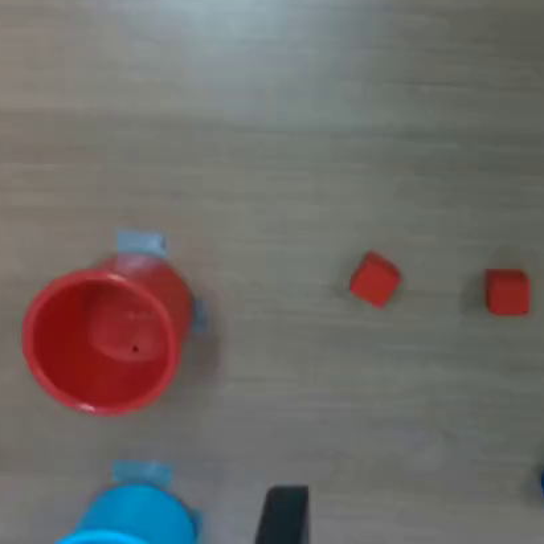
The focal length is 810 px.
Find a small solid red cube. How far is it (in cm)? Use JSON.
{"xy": [376, 279], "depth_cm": 53.3}
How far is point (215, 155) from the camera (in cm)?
54.1
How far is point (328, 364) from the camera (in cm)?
57.7
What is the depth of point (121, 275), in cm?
49.3
